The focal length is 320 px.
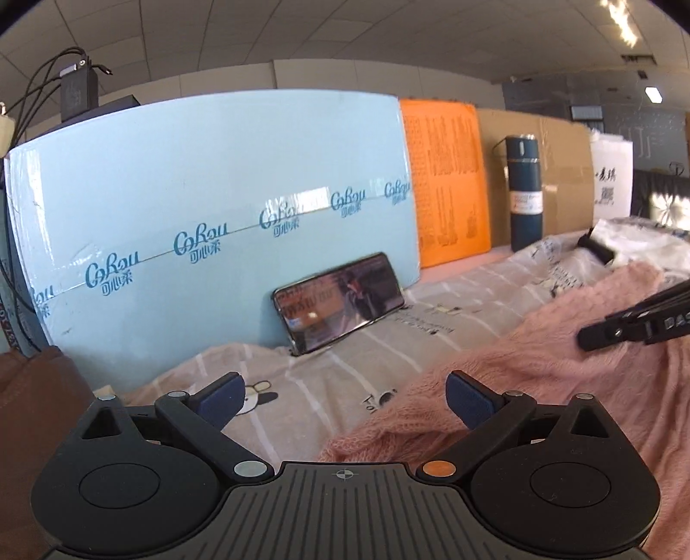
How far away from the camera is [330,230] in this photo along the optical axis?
1.157 ft

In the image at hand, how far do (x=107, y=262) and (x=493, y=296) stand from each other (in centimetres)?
41.3

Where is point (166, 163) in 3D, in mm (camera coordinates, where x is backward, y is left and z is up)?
(-231, 157, 115)

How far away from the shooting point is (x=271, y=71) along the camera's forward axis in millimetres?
3328

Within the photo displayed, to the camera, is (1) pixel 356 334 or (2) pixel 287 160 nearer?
(2) pixel 287 160

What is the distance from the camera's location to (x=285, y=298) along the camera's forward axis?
1.063ft

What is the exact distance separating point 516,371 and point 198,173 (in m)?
0.304

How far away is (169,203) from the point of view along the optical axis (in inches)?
9.51

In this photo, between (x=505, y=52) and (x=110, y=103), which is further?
(x=505, y=52)

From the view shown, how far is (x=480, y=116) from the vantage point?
19.67 inches

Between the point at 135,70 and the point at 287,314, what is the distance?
386.2 cm

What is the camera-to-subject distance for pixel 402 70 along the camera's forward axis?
13.162 ft

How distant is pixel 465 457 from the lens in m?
0.064

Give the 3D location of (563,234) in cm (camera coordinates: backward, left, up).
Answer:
(-63.8, -52.3, 14.9)

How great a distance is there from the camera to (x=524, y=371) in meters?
0.194

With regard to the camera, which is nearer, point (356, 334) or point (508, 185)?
point (356, 334)

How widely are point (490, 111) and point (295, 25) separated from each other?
3.213m

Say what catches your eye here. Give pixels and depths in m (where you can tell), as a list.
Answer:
- pale blue box [193, 194]: 0.254 m
- phone [341, 301]: 0.356 m
- brown garment [35, 409]
- orange board [449, 181]: 0.508 m
- grey cartoon-print sheet [345, 344]: 0.323 m
- pink cable-knit sweater [530, 366]
